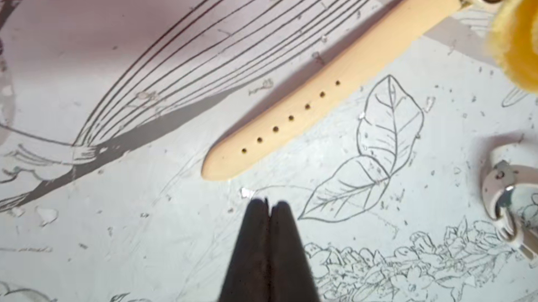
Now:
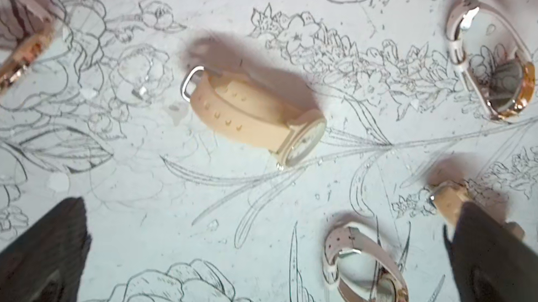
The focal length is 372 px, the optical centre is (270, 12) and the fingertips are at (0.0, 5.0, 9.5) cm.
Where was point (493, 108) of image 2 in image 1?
out of view
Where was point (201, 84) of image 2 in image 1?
out of view
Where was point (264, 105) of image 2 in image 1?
out of view
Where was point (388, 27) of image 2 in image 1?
[411, 220]
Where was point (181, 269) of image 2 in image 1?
out of view
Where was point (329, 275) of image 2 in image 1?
out of view
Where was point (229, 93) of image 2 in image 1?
out of view
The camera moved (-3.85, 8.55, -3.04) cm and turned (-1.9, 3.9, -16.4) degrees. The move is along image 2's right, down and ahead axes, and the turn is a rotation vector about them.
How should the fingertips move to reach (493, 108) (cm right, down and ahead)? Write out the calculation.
In image 1: out of view, so can't triangulate
Depth ≈ 20.8 cm
Right of the camera ≈ 12.5 cm
Down from the camera ≈ 5.1 cm
From the fingertips = (right, down, depth) − fingertips = (12.5, 5.1, 20.8) − (0.0, 5.0, 9.5) = (12.5, 0.1, 11.3) cm
Would the fingertips close on that exact spot? no
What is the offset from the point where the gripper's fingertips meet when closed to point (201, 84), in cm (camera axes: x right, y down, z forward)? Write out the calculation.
In image 1: out of view, so can't triangulate
Depth ≈ 17.0 cm
Right of the camera ≈ -3.2 cm
Down from the camera ≈ 3.1 cm
From the fingertips = (right, down, depth) − fingertips = (-3.2, 3.1, 17.0) − (0.0, 5.0, 9.5) = (-3.2, -1.9, 7.5) cm
Would the fingertips close on that exact spot? no
